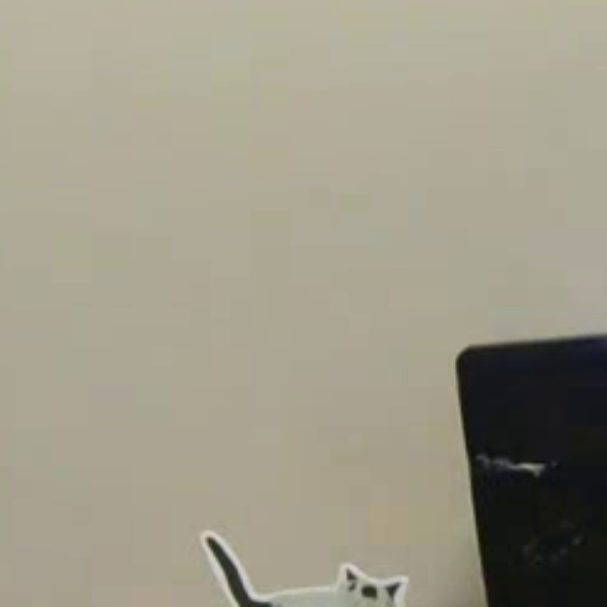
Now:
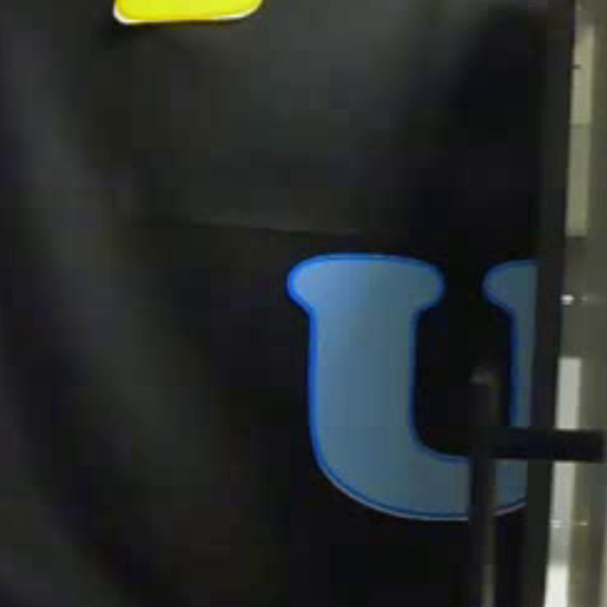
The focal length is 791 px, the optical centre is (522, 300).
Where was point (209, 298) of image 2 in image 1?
out of view
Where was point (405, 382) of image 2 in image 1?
hidden
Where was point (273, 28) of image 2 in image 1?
out of view
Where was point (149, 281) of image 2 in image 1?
out of view
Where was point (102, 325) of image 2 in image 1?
out of view
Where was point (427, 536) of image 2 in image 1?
out of view
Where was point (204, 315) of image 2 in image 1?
out of view
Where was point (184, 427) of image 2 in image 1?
out of view
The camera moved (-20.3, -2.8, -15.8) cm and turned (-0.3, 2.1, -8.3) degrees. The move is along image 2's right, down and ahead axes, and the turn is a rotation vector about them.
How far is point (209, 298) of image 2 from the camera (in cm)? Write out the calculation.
Match in image 1: out of view, so can't triangulate
Estimated depth ~ 72.8 cm
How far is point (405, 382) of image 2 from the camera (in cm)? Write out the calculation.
Match in image 1: hidden, so can't triangulate
Estimated depth ~ 75.0 cm
